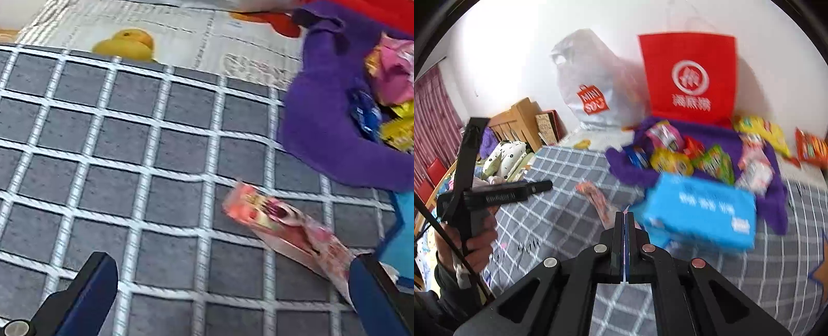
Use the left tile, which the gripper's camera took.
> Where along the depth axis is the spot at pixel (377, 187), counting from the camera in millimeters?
244 mm.
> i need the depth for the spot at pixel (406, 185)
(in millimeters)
238 mm.
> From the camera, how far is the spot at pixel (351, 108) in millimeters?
240 mm.
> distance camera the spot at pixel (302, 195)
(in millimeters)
241 mm.
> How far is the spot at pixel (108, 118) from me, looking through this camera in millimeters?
245 mm.
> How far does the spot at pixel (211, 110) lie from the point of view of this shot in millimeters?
263 mm.
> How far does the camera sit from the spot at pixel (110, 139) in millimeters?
238 mm.
